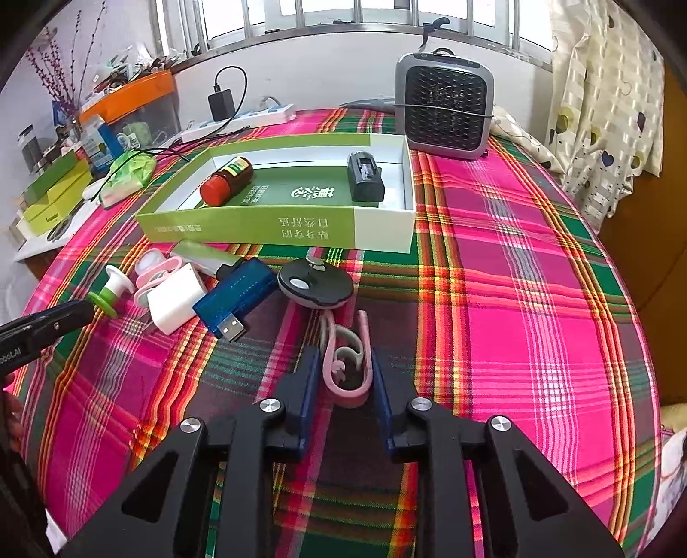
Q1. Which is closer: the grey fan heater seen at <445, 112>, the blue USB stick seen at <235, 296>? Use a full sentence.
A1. In the comparison between the grey fan heater seen at <445, 112> and the blue USB stick seen at <235, 296>, the closer to the camera is the blue USB stick.

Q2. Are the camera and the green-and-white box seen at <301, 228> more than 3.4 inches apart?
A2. yes

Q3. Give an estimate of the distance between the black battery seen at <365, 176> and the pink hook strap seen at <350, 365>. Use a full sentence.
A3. distance from the black battery seen at <365, 176> to the pink hook strap seen at <350, 365> is roughly 6.1 inches

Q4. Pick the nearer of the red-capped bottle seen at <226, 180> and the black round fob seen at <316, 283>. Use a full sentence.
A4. When the red-capped bottle seen at <226, 180> and the black round fob seen at <316, 283> are compared by distance to the camera, the closer is the black round fob.

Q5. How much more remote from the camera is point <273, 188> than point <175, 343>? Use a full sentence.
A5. Relative to the camera, point <273, 188> is deeper than point <175, 343> by 4.0 inches.

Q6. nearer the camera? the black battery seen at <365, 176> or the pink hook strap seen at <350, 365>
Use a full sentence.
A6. Looking at the black battery seen at <365, 176> and the pink hook strap seen at <350, 365>, the camera sits closer to the pink hook strap.

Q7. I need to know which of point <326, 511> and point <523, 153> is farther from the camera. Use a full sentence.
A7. Seen from the camera, of point <326, 511> and point <523, 153> the further one is point <523, 153>.

